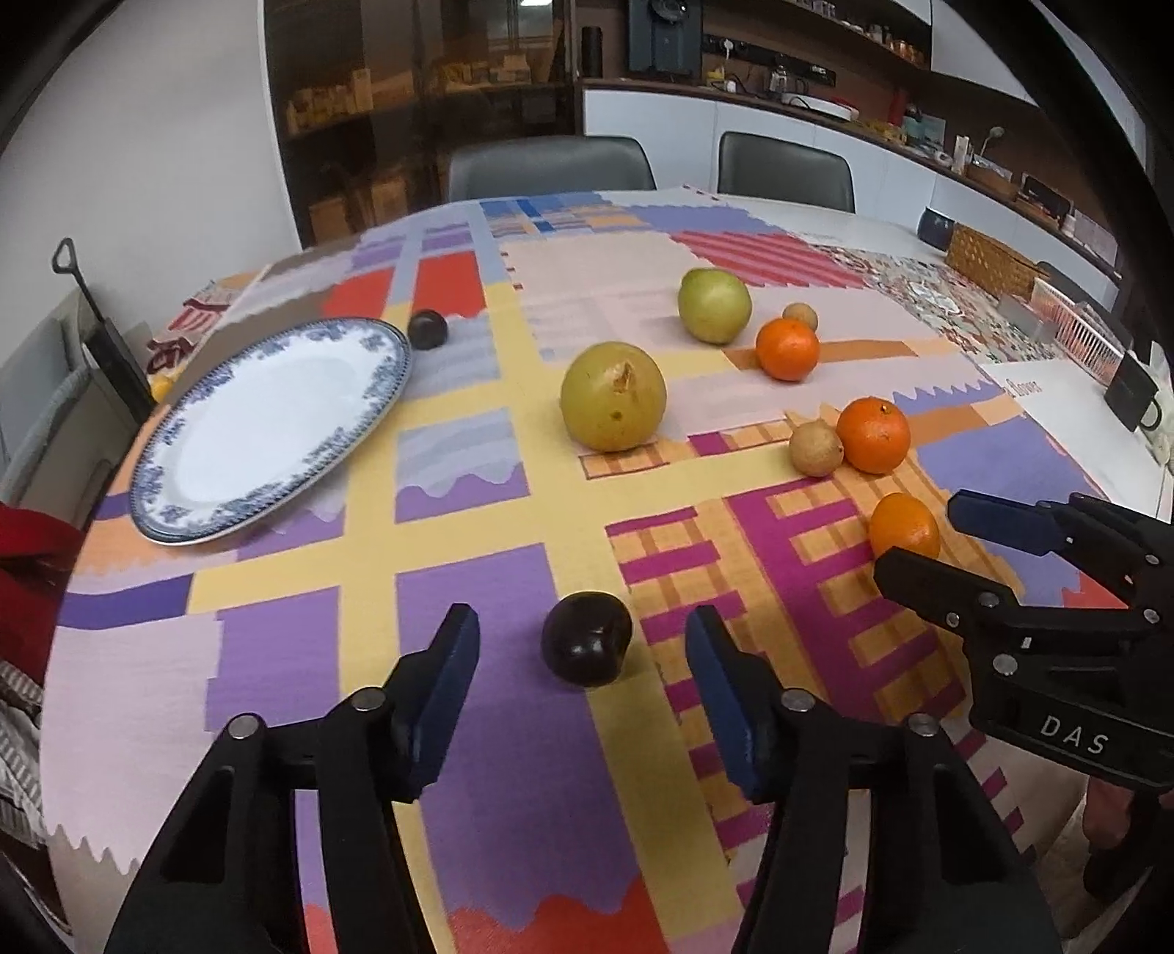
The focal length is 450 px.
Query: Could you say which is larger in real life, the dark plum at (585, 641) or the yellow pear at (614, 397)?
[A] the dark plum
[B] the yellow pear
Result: B
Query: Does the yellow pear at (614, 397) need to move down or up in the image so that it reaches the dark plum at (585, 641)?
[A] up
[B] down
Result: B
